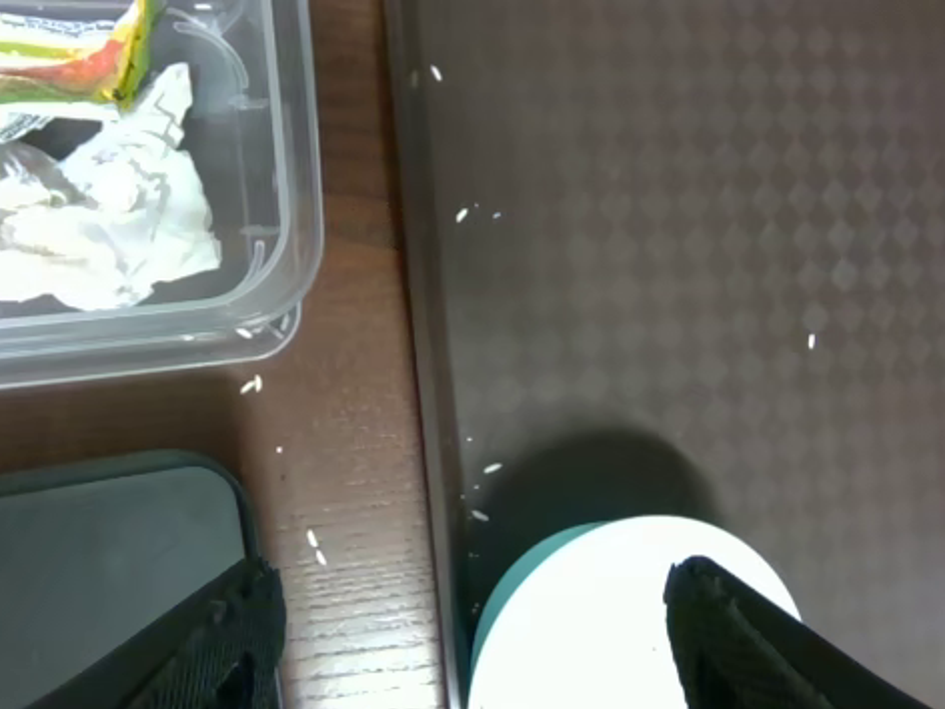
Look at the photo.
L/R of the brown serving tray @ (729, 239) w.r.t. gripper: Right.
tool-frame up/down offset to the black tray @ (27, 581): Down 85 mm.
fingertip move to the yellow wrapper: Left 135 mm, up 69 mm and forward 145 mm.
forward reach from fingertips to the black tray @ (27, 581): 86 mm.
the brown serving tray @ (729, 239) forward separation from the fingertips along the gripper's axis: 201 mm.
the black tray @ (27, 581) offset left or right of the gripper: Left 145 mm.
